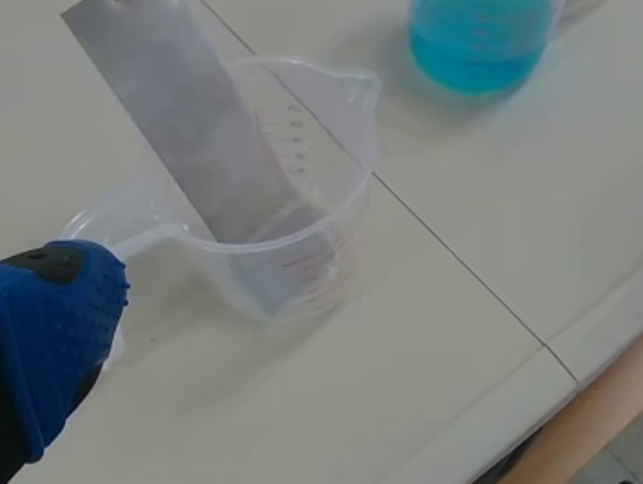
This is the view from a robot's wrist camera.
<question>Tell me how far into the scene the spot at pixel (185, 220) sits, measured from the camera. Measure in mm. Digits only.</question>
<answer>295</answer>
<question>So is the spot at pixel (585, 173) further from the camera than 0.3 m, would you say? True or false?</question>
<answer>true</answer>
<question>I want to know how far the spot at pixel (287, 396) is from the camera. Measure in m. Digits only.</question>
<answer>0.313</answer>
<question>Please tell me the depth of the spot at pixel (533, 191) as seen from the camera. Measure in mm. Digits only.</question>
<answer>360</answer>
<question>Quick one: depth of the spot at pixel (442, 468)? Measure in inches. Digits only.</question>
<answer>11.5</answer>
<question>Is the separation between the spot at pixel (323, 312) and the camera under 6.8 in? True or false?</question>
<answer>false</answer>
